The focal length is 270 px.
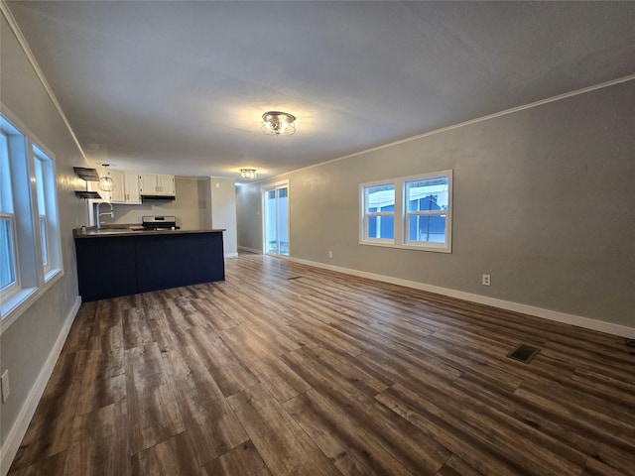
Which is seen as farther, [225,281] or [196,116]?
[225,281]

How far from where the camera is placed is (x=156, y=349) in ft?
7.84

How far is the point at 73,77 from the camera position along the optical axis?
2258 millimetres

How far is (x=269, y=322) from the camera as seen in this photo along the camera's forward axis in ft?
9.77

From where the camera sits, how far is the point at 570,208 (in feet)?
9.09

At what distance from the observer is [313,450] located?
4.41 ft

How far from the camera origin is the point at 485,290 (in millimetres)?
3451

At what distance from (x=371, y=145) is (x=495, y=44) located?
2643mm

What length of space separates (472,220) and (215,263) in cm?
425

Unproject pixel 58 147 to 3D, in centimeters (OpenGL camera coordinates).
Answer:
(-266, 93, -275)

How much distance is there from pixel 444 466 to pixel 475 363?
1095 millimetres

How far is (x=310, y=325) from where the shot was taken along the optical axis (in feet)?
9.45

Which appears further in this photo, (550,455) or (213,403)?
(213,403)

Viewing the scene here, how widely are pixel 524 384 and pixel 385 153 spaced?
3647 millimetres

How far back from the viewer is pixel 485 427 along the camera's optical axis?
148cm

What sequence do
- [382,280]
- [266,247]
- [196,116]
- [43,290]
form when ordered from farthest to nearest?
[266,247] → [382,280] → [196,116] → [43,290]

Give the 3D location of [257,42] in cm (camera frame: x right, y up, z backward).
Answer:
(-41, 135, -184)

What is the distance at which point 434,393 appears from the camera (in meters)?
1.77

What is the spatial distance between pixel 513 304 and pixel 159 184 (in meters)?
7.85

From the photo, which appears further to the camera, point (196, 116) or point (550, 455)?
point (196, 116)

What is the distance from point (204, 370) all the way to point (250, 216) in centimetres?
731

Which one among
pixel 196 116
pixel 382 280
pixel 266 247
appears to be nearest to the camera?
pixel 196 116

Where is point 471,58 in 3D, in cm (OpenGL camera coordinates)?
(118, 138, -206)
